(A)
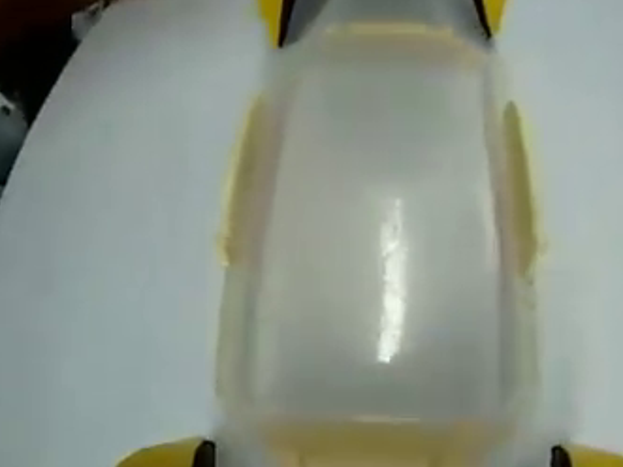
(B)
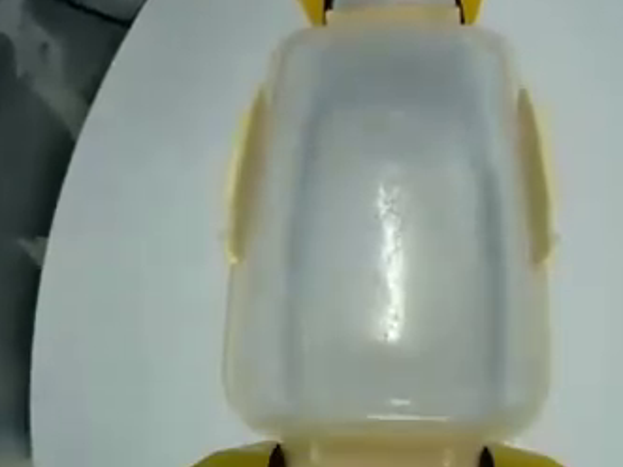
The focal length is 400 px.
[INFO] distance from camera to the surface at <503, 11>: 24 centimetres
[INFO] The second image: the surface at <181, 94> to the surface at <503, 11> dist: 24 centimetres
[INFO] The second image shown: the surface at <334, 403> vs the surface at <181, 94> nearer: The surface at <334, 403>
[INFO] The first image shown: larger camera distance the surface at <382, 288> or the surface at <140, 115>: The surface at <140, 115>
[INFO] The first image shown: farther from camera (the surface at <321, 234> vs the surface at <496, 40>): The surface at <496, 40>
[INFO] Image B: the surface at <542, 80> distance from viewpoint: 21 centimetres
